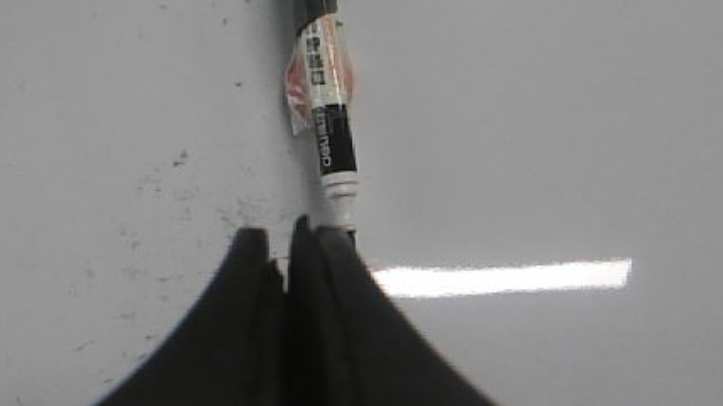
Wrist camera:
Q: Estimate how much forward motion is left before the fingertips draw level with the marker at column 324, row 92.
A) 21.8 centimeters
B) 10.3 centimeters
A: A
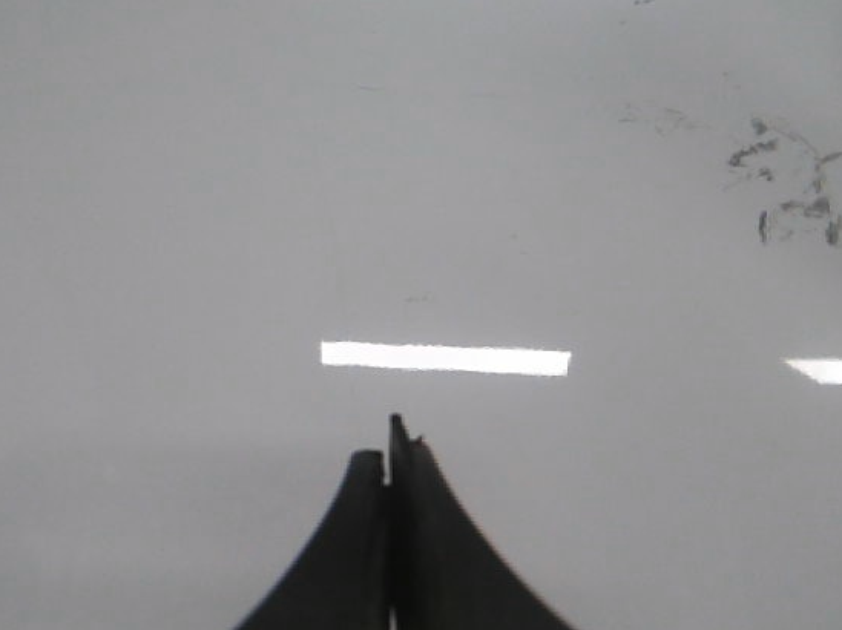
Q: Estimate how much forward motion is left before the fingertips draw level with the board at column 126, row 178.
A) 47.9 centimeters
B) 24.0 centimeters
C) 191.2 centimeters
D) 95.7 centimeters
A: B
